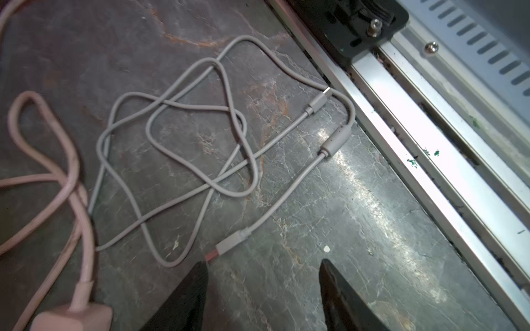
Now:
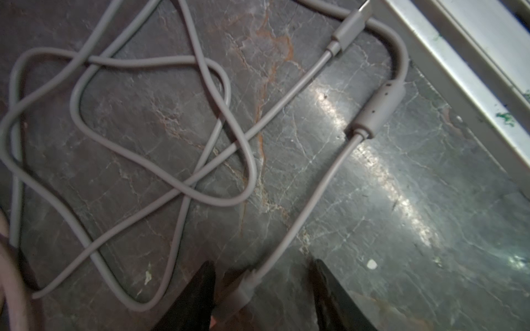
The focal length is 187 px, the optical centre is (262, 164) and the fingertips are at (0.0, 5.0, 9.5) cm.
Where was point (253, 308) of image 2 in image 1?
[245, 273]
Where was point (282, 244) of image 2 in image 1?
[263, 216]
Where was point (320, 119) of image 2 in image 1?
[300, 152]
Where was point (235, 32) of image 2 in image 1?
[253, 95]
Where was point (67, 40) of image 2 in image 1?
[150, 88]
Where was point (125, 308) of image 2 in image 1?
[156, 265]
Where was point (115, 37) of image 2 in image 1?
[180, 90]
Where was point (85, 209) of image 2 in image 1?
[141, 194]
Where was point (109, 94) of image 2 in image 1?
[170, 123]
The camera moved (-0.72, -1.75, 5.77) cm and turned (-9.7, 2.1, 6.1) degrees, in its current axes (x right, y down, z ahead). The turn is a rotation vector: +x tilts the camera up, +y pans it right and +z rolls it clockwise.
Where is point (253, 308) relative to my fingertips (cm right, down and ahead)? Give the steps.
In image 1: (245, 273)
Lens distortion: small
Corrected for the turn = (245, 273) rotated by (9.7, -2.1, -6.1) degrees = (249, 236)
Disparity in y = 236 - 308 = -72 px
Pixels from centre = 236 - 164 = 72 px
Depth = (focal length × move down - pixels from centre × move ahead) / disparity = (187 × (-1.75) - 72 × 5.77) / (-72) = (-327.25 - 415.44) / (-72) = -742.69 / (-72) = 10.3 cm
Right of the camera ≈ -0.5 cm
Down from the camera ≈ 7.5 cm
Offset = (right, down, depth) - fingertips = (-0.5, 7.5, 10.3) - (0.0, 5.0, 9.5) = (-0.5, 2.5, 0.8) cm
Would closing now pinch that exact spot? no
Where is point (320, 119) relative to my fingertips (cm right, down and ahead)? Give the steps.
In image 1: (300, 152)
Lens distortion: small
Corrected for the turn = (300, 152) rotated by (9.7, -2.1, -6.1) degrees = (291, 116)
Disparity in x = 291 - 320 = -29 px
Pixels from centre = 291 - 262 = 29 px
Depth = (focal length × move right - pixels from centre × move ahead) / disparity = (187 × (-0.72) - 29 × 5.77) / (-29) = (-134.64 - 167.33) / (-29) = -301.97 / (-29) = 10.4 cm
Right of the camera ≈ 3.2 cm
Down from the camera ≈ -2.3 cm
Offset = (right, down, depth) - fingertips = (3.2, -2.3, 10.4) - (0.0, 5.0, 9.5) = (3.2, -7.3, 0.9) cm
Would closing now pinch that exact spot? no
